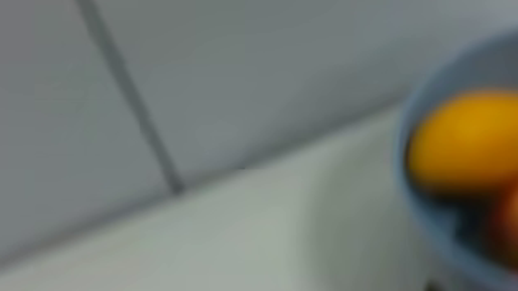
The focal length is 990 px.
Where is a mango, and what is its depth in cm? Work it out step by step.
Location: (484, 142)
Edges: (491, 91), (491, 191)
Size in pixels = 191 − 91 = 100 px
Real size ≈ 5.5 cm
Distance = focal length × real size / size in pixels = 990 × 5.5 / 100 = 54.5 cm
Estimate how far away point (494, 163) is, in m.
0.523
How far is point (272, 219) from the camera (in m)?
0.599
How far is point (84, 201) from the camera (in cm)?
60.5
